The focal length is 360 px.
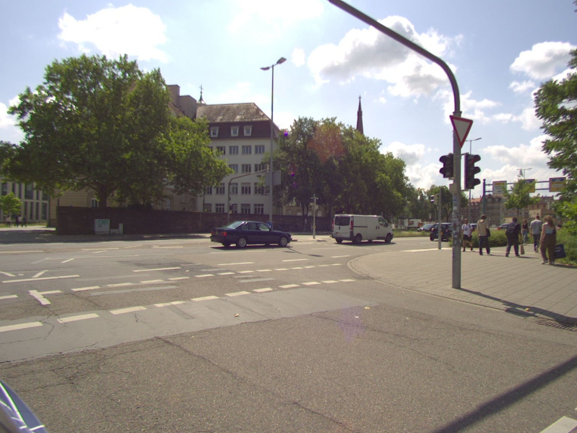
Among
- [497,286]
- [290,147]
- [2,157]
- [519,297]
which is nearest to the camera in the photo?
[519,297]

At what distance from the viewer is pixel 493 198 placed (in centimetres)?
4963

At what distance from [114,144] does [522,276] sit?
3140 cm

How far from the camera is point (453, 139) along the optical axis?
8.32m

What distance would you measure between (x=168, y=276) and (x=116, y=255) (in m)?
6.81

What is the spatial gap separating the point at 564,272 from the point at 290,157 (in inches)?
1753

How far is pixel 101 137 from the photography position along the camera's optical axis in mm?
34624

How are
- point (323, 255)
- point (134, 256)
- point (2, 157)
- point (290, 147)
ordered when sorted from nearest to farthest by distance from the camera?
point (134, 256) < point (323, 255) < point (2, 157) < point (290, 147)

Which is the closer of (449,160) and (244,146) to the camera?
(449,160)

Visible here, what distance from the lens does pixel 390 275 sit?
12.0 meters

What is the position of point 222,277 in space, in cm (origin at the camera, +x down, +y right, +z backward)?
(169, -188, -1041)

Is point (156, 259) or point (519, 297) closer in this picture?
point (519, 297)

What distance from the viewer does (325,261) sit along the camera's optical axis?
16715 mm

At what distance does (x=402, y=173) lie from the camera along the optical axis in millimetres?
77954

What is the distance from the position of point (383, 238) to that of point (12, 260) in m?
21.0

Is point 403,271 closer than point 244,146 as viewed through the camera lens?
Yes

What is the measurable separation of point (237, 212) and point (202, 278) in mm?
52083

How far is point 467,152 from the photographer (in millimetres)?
8642

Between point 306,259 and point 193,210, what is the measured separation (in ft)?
162

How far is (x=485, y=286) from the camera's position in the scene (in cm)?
960

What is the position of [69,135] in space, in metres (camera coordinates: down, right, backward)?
(-6.97, -19.35, -32.58)

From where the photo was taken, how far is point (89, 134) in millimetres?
33478

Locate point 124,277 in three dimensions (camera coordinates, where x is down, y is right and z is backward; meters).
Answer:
(1.63, -4.49, -10.13)
